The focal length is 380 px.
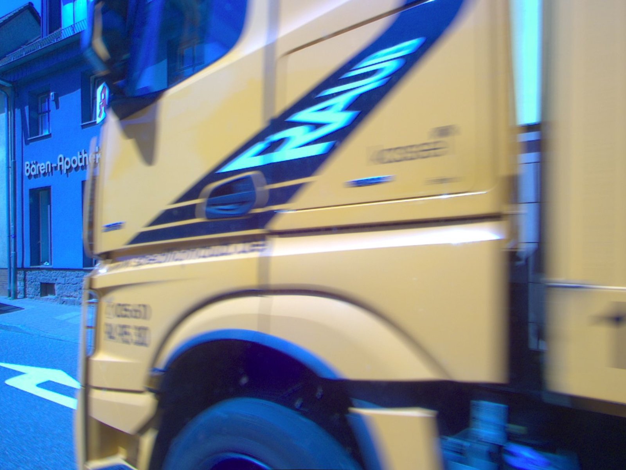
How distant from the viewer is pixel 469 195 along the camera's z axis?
1.17 m

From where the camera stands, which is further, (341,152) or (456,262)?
(456,262)

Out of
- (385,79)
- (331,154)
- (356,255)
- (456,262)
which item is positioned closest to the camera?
(385,79)

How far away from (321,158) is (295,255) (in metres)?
0.48

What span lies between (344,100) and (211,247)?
0.80 metres

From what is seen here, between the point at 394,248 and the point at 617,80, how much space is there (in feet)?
2.74

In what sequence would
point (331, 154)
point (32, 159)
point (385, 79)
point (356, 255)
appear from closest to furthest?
point (385, 79) < point (331, 154) < point (356, 255) < point (32, 159)

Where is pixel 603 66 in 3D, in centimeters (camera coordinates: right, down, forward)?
(89, -50, 122)

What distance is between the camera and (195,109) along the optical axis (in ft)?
5.01

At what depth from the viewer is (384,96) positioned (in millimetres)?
1285

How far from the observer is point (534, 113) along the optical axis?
137 cm

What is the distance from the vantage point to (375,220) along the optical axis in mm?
1575

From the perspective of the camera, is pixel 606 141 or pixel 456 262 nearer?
pixel 606 141

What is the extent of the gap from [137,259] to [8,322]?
7924 millimetres

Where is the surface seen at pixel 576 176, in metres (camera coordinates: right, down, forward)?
(0.75, -0.16, 1.12)

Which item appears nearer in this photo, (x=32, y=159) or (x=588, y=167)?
(x=588, y=167)

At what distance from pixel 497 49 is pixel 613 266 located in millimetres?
728

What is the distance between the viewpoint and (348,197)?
1624mm

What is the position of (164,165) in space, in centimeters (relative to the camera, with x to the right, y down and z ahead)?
(-67, -30, 171)

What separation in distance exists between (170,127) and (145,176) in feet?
0.98

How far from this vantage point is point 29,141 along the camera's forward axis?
10.7 meters

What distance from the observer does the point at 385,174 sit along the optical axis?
1582 mm

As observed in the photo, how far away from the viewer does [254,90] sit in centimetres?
126
